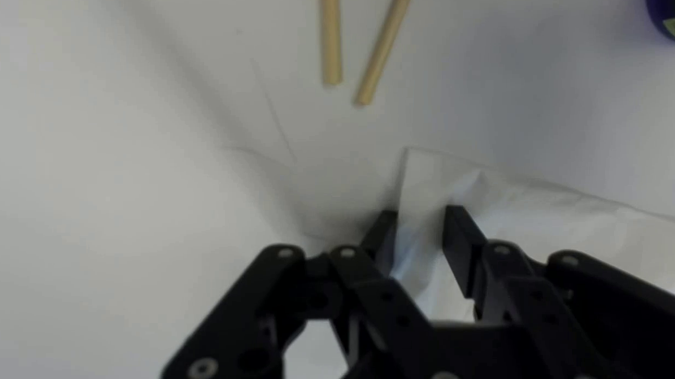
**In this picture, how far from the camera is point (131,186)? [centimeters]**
around 15.4cm

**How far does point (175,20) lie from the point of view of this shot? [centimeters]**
around 14.3cm

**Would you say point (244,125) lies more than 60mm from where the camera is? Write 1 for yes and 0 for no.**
1

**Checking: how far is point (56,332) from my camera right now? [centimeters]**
around 16.1cm

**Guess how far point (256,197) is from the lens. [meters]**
around 0.162m

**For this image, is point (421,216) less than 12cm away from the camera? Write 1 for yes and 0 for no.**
0

